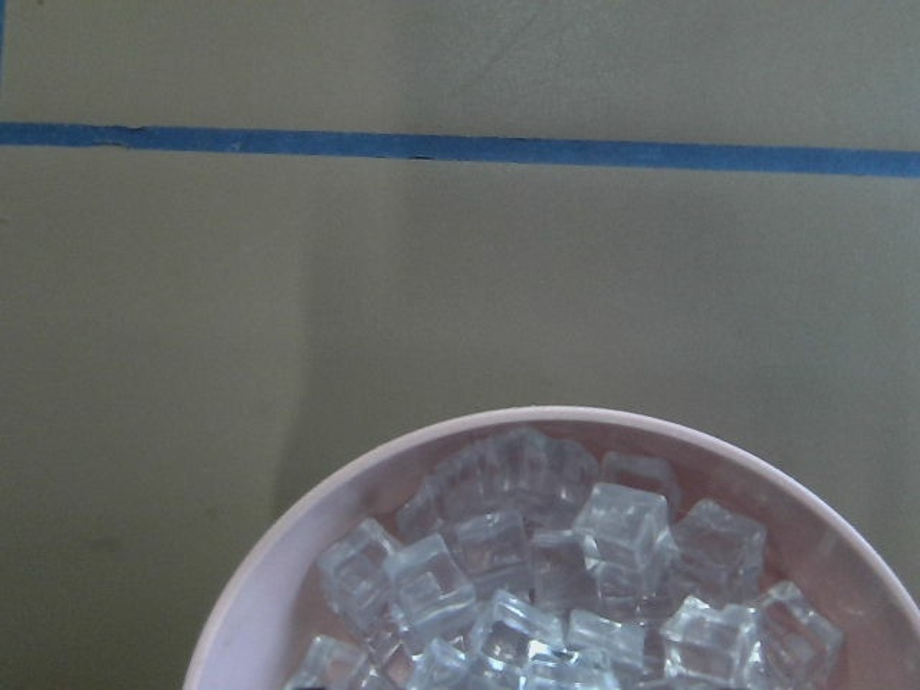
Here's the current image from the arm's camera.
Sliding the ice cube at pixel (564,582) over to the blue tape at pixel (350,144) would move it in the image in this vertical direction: up.
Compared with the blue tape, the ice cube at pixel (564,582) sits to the right in the photo.
